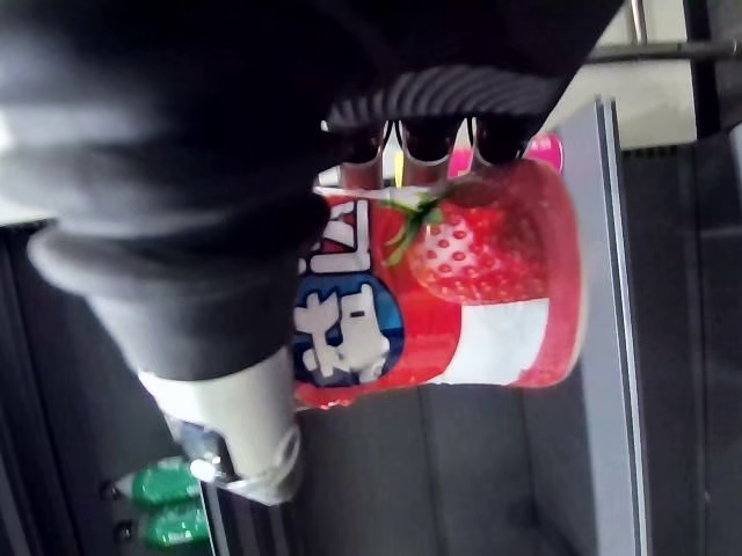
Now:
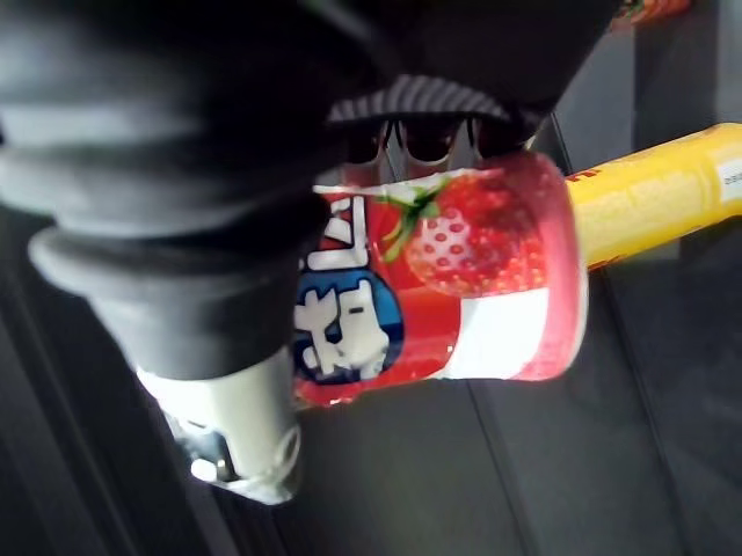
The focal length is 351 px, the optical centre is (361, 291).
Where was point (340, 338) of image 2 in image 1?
moved
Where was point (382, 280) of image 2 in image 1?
moved
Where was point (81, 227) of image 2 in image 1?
on the gripper
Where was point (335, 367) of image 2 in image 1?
moved
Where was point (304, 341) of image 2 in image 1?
moved
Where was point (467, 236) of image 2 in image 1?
moved
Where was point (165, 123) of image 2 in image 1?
on the gripper
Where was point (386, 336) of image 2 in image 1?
moved
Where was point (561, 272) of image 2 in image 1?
moved
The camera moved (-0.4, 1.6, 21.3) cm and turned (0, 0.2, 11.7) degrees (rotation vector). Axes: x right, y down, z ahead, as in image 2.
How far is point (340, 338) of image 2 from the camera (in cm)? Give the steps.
Match in image 1: it moved, so can't triangulate
Estimated depth ≈ 8.8 cm
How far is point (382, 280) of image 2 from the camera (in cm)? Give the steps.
Match in image 1: it moved, so can't triangulate
Estimated depth ≈ 9.0 cm
